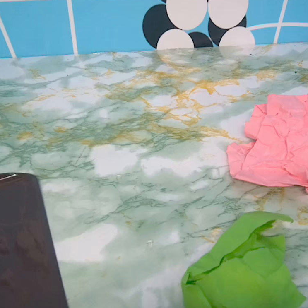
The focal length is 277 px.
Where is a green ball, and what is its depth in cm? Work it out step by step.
Pixel: (240, 284)
Opposite edges: (182, 290), (289, 271)
Apparent span = √((289 - 182)² + (290 - 271)²) = 109 px
Actual span ≈ 6.4 cm
Depth = focal length × actual span / apparent span = 277 × 6.4 / 109 = 16.3 cm
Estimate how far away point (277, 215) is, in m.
0.204
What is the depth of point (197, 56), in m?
0.396
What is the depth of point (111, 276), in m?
0.187
